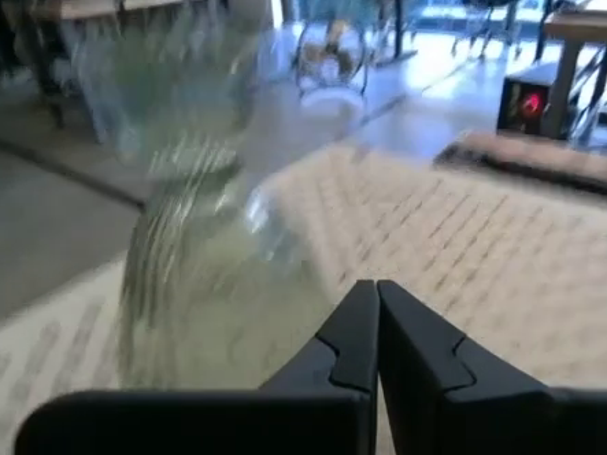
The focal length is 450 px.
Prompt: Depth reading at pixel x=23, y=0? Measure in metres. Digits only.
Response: 2.83

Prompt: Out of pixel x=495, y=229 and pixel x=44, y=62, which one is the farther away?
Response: pixel x=44, y=62

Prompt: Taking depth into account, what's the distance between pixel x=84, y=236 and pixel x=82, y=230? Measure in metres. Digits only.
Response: 0.06

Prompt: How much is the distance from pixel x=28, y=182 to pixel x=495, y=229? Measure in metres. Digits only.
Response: 2.90

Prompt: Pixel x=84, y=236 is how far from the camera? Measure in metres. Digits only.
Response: 2.06

